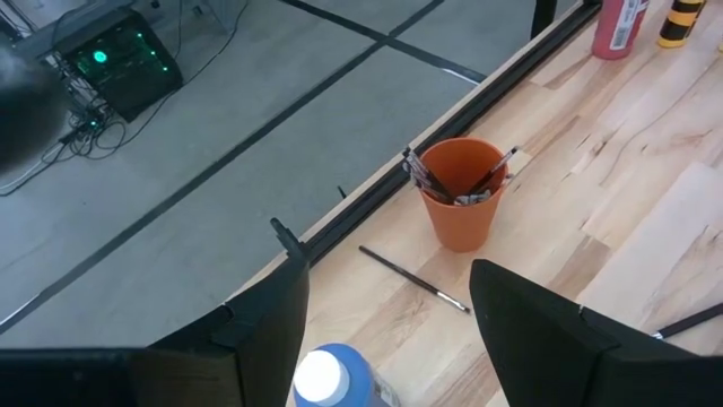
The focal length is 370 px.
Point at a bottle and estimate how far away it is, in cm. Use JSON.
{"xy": [624, 28], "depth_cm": 47.5}
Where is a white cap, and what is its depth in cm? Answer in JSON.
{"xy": [322, 373], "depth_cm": 20.1}
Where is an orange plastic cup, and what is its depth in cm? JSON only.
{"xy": [460, 158], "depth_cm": 36.2}
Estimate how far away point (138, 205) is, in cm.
190.5
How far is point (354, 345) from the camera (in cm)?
37.1
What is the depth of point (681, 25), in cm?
47.6
